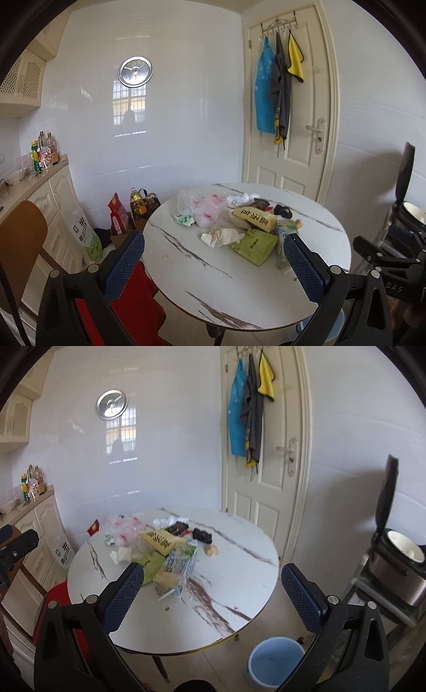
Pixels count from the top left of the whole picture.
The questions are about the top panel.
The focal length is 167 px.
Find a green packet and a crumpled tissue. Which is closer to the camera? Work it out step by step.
Green packet: pixel (254, 245), depth ≈ 32.9 cm
Crumpled tissue: pixel (222, 236), depth ≈ 36.8 cm
Comparison: 32.9 < 36.8
Closer: green packet
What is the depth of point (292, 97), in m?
0.986
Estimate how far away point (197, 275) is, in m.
0.274
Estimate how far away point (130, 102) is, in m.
1.022
